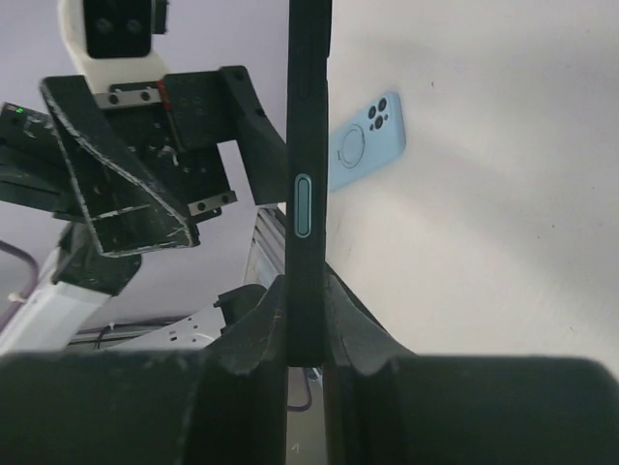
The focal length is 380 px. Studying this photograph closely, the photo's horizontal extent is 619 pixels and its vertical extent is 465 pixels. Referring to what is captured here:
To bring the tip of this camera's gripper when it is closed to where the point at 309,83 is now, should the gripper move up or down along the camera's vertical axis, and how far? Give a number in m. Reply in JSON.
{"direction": "up", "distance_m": 0.063}

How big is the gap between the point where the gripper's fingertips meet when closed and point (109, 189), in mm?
136

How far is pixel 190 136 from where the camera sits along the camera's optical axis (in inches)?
9.96

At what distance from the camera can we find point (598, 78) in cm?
26.0

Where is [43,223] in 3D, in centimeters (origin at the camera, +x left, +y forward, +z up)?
(44.9, 62.7, 2.4)

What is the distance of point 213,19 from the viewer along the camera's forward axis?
1.958 feet

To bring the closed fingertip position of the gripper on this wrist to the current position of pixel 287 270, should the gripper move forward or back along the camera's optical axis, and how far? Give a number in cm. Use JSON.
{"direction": "back", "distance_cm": 3.8}

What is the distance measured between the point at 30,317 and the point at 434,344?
0.386 metres

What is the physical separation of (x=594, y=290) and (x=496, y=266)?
0.075 meters

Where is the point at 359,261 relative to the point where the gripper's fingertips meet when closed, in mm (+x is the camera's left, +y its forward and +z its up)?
(-65, 346, -13)

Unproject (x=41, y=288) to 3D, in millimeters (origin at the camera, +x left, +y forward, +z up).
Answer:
(245, 339, -46)

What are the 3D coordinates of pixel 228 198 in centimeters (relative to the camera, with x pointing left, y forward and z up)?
(6.0, 27.6, 2.9)

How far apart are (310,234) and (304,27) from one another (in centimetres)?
6.2

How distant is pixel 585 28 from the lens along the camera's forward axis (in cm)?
26.7

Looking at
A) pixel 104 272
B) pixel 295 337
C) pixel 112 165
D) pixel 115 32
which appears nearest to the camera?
pixel 295 337

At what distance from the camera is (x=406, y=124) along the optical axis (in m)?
0.422

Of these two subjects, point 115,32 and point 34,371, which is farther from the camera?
point 115,32

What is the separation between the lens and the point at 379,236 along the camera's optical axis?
18.14 inches

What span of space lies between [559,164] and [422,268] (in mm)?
163

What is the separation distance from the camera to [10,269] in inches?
25.19

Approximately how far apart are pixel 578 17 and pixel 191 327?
1.580ft

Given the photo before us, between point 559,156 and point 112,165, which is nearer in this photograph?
point 112,165

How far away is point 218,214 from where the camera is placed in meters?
0.279

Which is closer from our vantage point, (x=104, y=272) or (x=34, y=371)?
(x=34, y=371)

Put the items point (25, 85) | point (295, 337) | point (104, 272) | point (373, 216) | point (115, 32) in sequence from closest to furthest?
point (295, 337)
point (115, 32)
point (104, 272)
point (373, 216)
point (25, 85)

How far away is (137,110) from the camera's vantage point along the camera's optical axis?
0.783ft

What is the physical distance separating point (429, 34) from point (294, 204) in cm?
37.2
